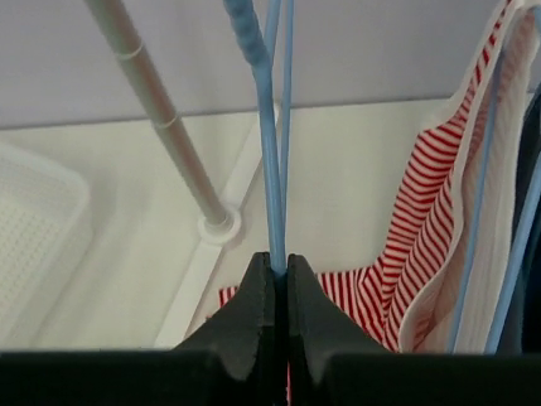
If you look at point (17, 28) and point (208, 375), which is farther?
point (17, 28)

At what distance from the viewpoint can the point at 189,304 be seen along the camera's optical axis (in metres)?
0.576

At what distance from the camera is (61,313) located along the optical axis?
24.09 inches

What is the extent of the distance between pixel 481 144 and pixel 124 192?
49.7cm

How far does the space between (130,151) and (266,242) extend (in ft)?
0.805

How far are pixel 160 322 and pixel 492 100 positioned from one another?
0.449 m

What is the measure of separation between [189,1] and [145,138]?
0.238 m

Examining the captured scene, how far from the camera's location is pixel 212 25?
561 mm

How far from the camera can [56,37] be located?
1.903 ft

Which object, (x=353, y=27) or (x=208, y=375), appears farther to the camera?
(x=353, y=27)

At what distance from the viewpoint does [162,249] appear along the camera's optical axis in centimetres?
63.2

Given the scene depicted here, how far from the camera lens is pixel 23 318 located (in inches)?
20.75

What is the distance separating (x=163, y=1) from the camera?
0.531m

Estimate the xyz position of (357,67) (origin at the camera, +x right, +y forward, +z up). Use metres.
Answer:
(0.110, 0.622, 0.172)

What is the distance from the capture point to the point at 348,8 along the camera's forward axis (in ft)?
1.758

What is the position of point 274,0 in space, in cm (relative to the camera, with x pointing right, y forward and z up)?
(0.4, 50.9, 20.9)

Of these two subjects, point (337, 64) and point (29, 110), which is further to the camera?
point (29, 110)

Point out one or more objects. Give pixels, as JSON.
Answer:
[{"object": "light blue hanger", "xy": [259, 83]}]
